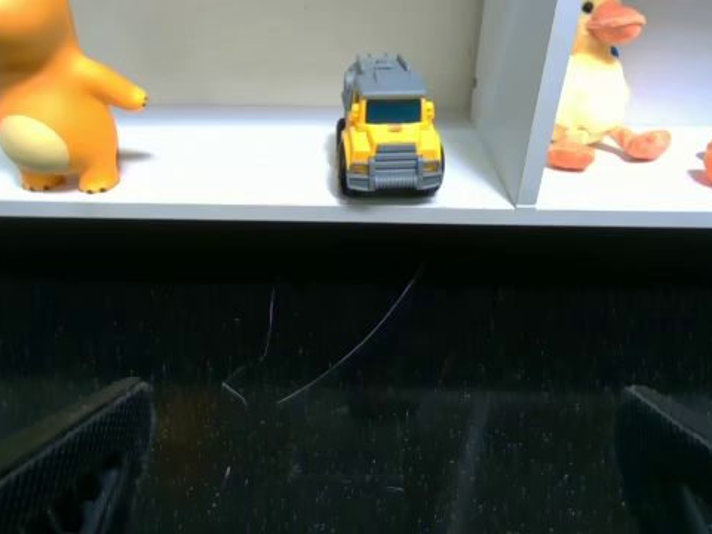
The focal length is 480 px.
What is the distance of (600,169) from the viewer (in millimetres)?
336

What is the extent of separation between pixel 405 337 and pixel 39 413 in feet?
0.760

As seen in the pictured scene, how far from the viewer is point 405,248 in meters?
0.433

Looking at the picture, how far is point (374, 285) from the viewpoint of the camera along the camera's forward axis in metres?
0.387

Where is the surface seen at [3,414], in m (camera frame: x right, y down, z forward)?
(-0.208, 0.087, 0.279)

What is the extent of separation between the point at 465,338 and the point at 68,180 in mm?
286

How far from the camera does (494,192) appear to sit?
0.307m

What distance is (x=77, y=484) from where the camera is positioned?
0.077m

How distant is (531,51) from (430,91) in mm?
178

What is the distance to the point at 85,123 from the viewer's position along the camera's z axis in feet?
0.938

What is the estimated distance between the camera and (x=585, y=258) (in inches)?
16.57

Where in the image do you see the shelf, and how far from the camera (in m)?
(232, 184), 0.319 m

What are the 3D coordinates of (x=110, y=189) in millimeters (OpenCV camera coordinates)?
(-160, -51, 312)

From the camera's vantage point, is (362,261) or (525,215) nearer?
(525,215)

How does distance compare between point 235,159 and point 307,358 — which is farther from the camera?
point 235,159

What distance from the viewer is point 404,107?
0.269 meters

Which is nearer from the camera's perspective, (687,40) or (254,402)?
(254,402)

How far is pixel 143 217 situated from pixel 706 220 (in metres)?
0.349
